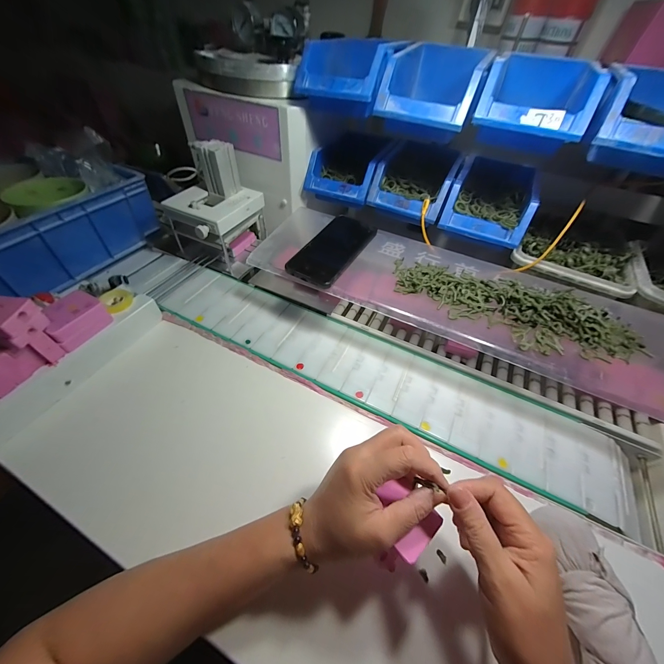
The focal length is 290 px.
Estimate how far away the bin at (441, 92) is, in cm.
42.3
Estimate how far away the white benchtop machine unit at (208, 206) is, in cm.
52.7
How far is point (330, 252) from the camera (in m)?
0.44
